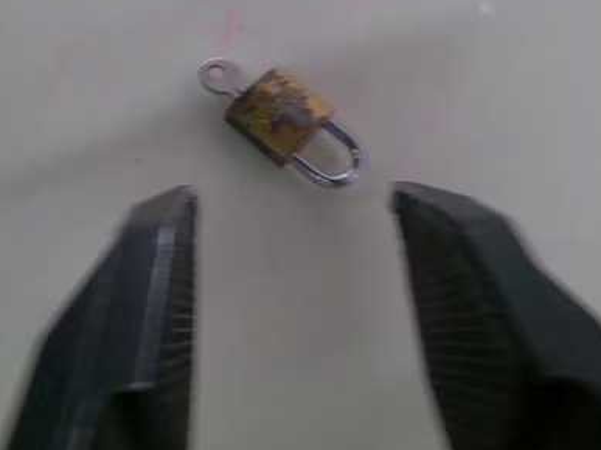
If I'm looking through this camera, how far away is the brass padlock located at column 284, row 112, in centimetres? Roughly 16.7 cm from the viewpoint.
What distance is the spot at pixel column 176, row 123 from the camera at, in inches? Roughly 6.6 in.
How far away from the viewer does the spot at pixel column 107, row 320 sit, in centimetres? It's about 6.6 cm away.
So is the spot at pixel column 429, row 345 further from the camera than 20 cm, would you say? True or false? false
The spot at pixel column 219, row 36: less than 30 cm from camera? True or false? true
